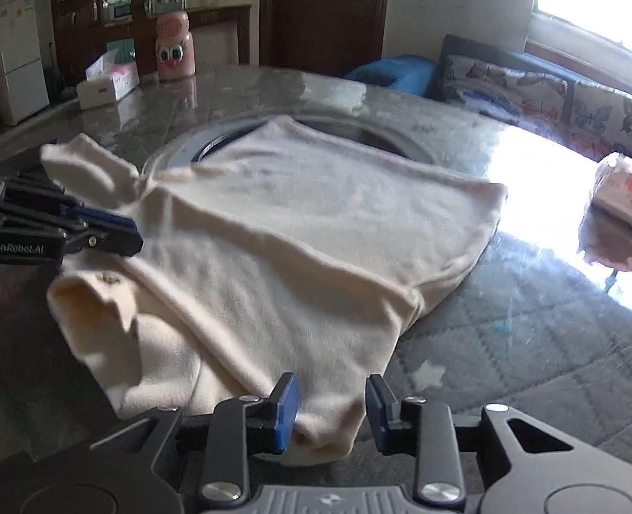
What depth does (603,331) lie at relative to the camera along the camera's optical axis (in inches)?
8.46

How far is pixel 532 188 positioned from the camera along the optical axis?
1.239 feet

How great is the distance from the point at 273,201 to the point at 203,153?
145 millimetres

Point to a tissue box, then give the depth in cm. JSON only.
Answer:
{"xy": [107, 83], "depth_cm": 56.6}

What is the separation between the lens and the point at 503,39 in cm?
155.0

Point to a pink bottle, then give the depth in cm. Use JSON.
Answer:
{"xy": [175, 48], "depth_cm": 64.9}

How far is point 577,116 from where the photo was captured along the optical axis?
1.370m

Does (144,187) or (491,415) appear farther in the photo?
(144,187)

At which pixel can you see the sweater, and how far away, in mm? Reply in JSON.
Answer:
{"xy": [305, 246], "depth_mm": 244}

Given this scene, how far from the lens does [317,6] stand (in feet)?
6.836

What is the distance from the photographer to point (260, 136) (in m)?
0.420

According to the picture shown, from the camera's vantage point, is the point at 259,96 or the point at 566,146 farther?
the point at 566,146

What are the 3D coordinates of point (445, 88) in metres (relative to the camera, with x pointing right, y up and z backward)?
(0.605, 0.823, -1.589)

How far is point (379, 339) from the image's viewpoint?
0.192 m

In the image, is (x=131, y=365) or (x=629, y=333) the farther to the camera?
(x=629, y=333)

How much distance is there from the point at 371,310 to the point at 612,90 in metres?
1.902

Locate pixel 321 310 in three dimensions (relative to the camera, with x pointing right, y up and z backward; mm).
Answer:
(3, -31, -212)

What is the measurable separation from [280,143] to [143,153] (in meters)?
0.165

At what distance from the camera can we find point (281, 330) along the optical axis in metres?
0.203

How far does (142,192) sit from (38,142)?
0.380m
